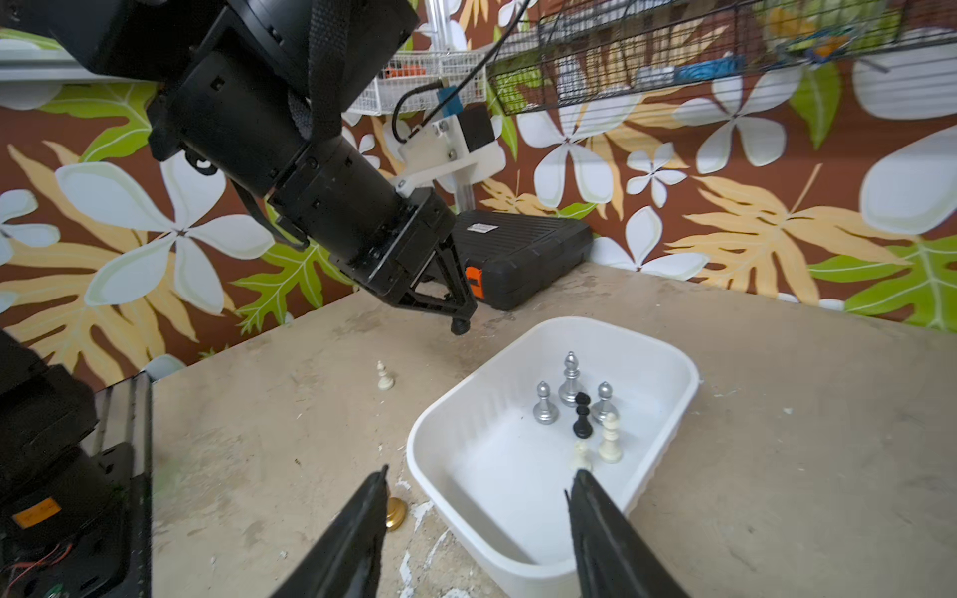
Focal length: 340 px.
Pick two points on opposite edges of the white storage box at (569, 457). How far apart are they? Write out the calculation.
True span ≈ 16.5 cm
Edges: (454, 386), (637, 499)
Span in the image = √((637 - 454)² + (499 - 386)²) = 215 px
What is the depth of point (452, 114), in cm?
23.3
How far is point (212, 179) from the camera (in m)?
0.563
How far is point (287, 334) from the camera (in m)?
0.604
